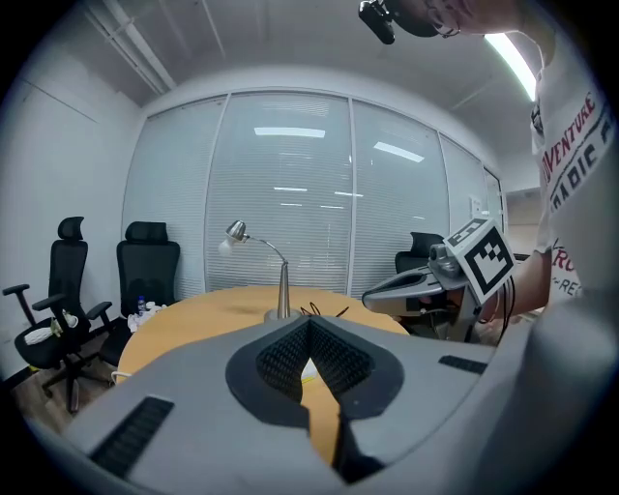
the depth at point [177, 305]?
51.1 cm or so.
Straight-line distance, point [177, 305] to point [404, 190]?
Estimated: 168.4 cm.
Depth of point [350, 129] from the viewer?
Estimated at 98.4 cm.
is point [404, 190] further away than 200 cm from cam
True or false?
False
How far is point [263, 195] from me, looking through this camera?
The depth is 95.9 cm.
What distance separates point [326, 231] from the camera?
Roughly 101.1 cm from the viewpoint.
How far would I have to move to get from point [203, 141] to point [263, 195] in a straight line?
My estimate is 73.8 cm.
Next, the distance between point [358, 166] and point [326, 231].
Somewhere around 56.6 cm.
